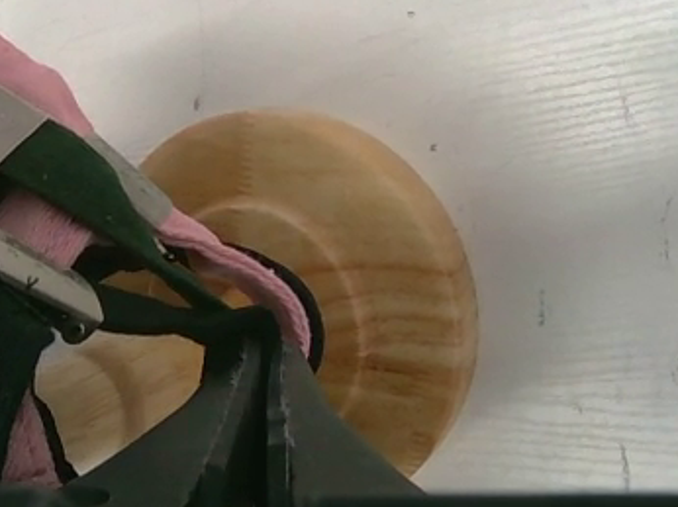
(1) Depth to pixel (414, 57), please. In mm, please.
Solution: 264
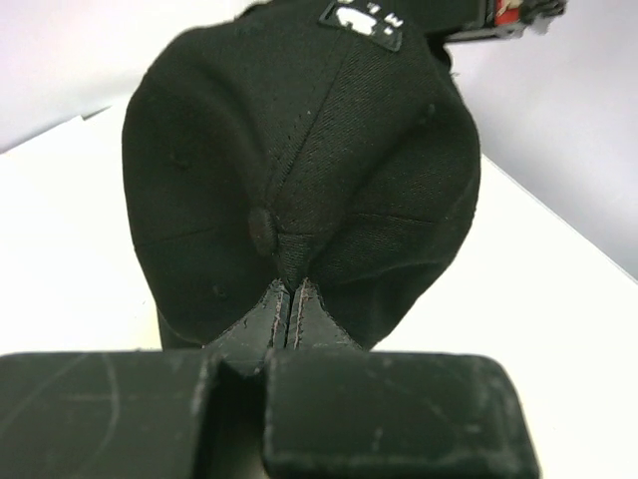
(2) Depth to pixel (268, 34), please. In mm, please.
Solution: 139
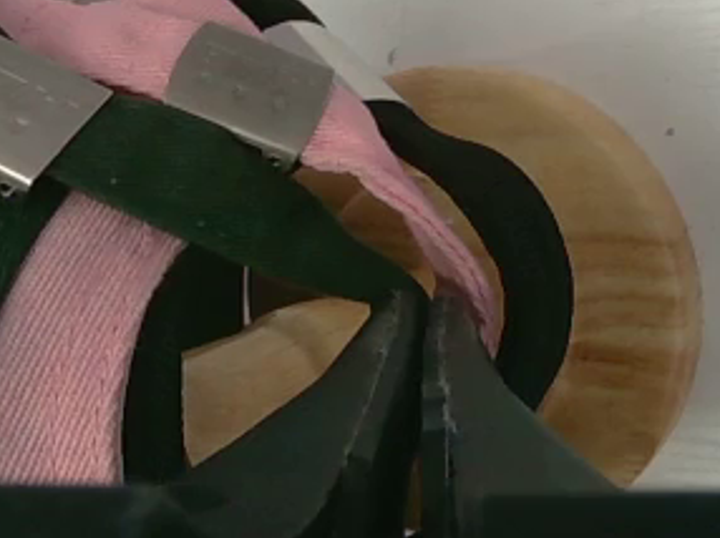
(3) Depth to pixel (109, 403), please. In mm, please.
Solution: 140
